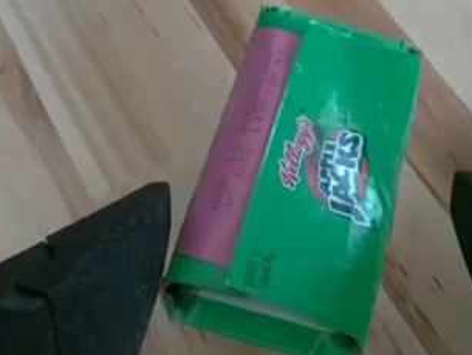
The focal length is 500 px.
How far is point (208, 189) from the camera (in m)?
0.10
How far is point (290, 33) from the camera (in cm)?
11.4
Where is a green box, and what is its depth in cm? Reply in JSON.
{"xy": [277, 265], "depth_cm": 9.5}
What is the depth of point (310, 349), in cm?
10.4
